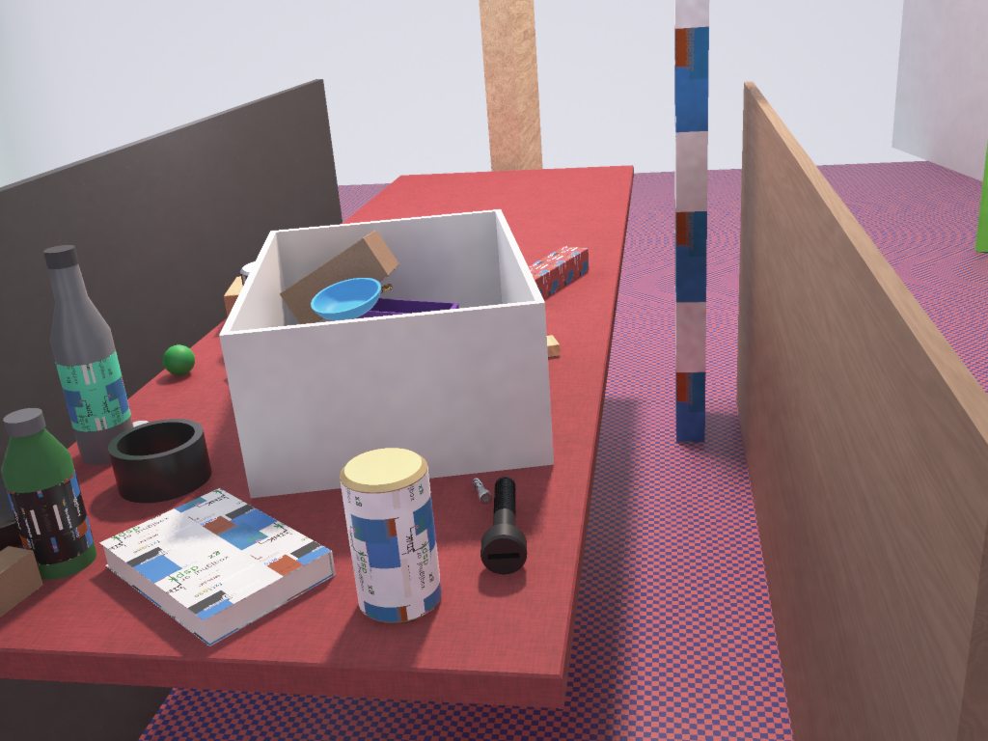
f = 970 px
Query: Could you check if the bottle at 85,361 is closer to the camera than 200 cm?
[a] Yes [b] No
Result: a
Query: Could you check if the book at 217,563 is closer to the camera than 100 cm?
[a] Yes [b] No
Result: a
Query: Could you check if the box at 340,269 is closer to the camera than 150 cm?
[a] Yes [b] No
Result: a
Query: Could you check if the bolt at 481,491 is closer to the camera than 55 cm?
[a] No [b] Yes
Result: a
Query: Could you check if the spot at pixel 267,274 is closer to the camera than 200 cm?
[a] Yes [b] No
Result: a
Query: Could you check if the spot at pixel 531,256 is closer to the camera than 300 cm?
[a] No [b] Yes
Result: b
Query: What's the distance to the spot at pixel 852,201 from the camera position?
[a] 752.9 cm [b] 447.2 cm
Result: b
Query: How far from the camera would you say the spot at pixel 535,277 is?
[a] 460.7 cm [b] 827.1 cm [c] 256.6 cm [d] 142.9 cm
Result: d
